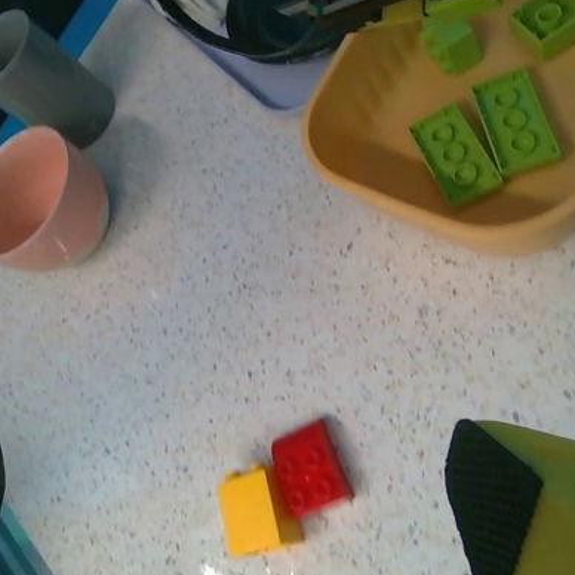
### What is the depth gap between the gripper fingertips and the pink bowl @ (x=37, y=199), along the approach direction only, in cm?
40.0 centimetres

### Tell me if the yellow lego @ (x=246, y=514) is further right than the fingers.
yes

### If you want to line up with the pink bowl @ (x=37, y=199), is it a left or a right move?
left

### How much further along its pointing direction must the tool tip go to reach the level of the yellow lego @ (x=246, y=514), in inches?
5.7 inches

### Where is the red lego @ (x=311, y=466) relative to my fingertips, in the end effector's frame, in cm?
right 5.0 centimetres; down 17.8 centimetres; forward 15.7 centimetres

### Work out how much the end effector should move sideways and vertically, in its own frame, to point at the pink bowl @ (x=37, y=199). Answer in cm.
left 15.9 centimetres; down 12.4 centimetres

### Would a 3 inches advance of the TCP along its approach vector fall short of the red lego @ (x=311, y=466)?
yes

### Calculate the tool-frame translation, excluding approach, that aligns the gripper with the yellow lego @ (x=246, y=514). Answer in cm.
right 1.5 centimetres; down 20.0 centimetres

